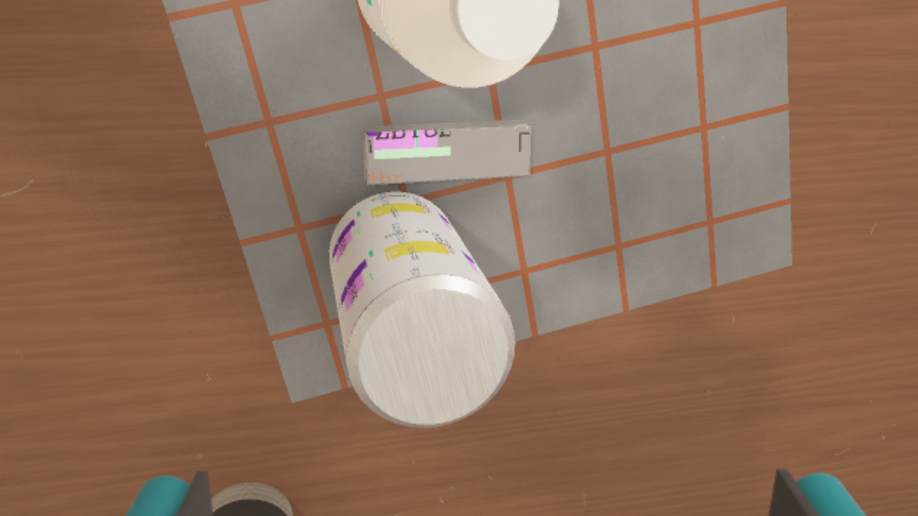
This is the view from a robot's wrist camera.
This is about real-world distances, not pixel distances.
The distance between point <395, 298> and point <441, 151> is 11.5 cm.
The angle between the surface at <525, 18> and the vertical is 90°.
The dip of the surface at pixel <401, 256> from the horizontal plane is 90°.
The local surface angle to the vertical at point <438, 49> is 29°.
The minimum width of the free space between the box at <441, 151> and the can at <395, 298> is 0.7 cm.
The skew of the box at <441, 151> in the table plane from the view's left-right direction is 0°.
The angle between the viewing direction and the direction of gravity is 24°.
